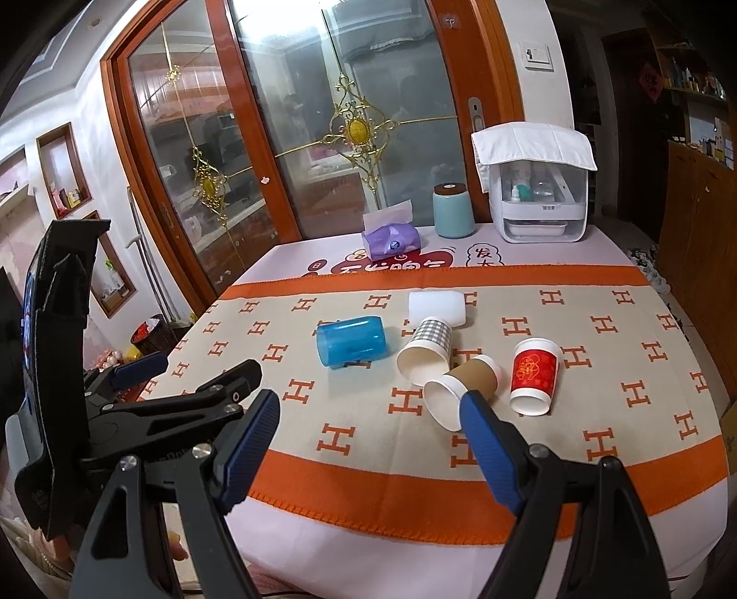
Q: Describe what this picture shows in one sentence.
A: A gripper's dark jaws with blue pads reach toward a table where several cups lie or stand on a patterned cloth, with a tissue pack, a teal canister and a white container behind them and glass sliding doors in the background.
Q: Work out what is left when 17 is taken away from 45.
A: 28
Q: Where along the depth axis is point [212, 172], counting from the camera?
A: ~92.0 cm
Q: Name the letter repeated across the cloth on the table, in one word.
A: H
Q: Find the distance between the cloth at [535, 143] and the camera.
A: ~45.5 cm
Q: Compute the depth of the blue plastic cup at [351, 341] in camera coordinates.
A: ~42.3 cm
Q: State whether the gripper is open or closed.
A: Open
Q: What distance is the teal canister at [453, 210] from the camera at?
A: ~66.5 cm
